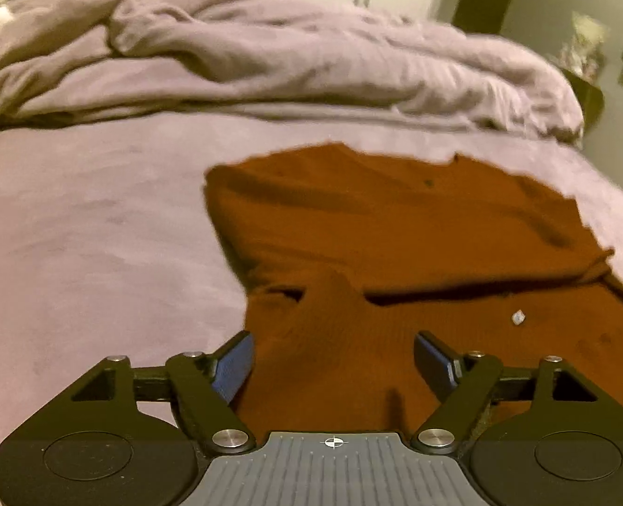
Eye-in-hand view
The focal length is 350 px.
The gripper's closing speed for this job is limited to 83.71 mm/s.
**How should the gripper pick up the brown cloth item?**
Pinch a folded edge of the fabric gently and lift it slowly so it doesn't slip or unfold.

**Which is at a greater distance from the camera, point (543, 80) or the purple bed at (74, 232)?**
point (543, 80)

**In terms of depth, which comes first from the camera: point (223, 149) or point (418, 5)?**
point (223, 149)

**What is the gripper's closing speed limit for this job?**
The closing speed limit is 83.71 mm/s.

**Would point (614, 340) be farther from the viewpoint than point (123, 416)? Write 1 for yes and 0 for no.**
1

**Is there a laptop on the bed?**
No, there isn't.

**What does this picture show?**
A brown garment lies partly folded on a bed with pale pinkish bedding, with a black and grey gripper in the foreground.

